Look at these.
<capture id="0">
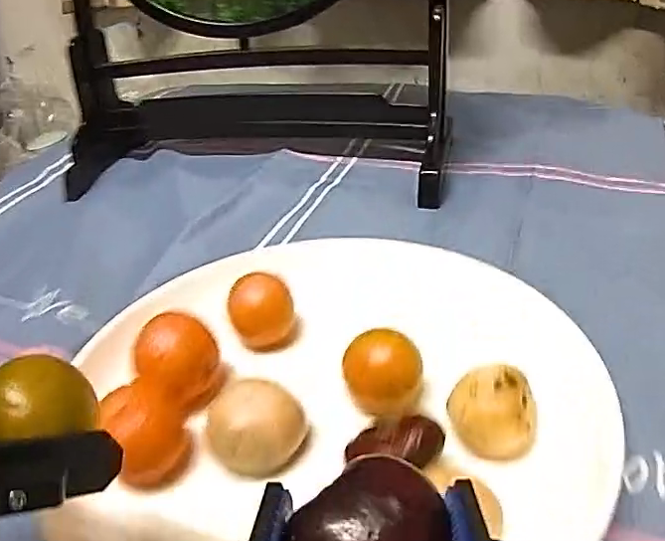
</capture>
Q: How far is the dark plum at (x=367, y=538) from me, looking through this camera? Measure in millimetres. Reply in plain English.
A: Maybe 97 mm.
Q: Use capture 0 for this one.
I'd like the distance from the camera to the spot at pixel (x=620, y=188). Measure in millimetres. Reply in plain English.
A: About 443 mm from the camera.
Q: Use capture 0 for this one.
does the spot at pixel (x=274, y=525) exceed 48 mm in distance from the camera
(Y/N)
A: Y
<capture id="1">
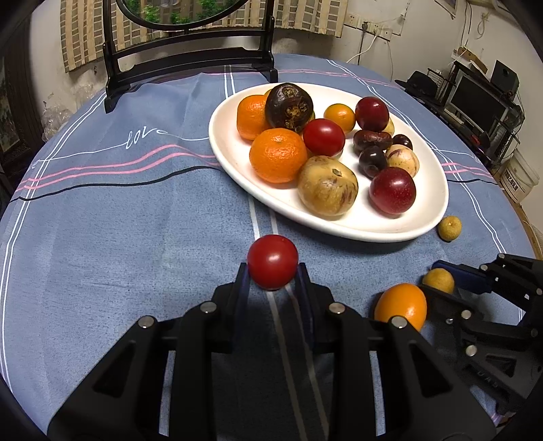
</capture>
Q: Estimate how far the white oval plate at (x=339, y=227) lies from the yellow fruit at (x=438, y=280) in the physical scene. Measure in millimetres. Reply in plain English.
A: Roughly 91 mm in a straight line.
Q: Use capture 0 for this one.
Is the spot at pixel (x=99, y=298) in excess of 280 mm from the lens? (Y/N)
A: Y
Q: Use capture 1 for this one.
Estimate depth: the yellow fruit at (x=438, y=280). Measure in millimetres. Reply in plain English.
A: Approximately 109 mm.
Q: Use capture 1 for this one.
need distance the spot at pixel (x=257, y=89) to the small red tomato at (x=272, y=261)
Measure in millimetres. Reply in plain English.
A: Just about 218 mm.
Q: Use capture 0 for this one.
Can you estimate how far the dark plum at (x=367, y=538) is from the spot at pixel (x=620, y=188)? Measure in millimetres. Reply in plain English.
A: That's roughly 426 mm.
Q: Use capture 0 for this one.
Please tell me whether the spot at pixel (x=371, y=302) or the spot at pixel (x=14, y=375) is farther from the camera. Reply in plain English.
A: The spot at pixel (x=371, y=302), it's more distant.
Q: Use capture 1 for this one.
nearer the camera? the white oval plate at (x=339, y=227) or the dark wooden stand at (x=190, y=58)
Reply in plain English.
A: The white oval plate is nearer.
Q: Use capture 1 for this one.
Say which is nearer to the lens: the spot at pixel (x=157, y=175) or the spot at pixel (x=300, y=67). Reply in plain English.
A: The closer one is the spot at pixel (x=157, y=175).
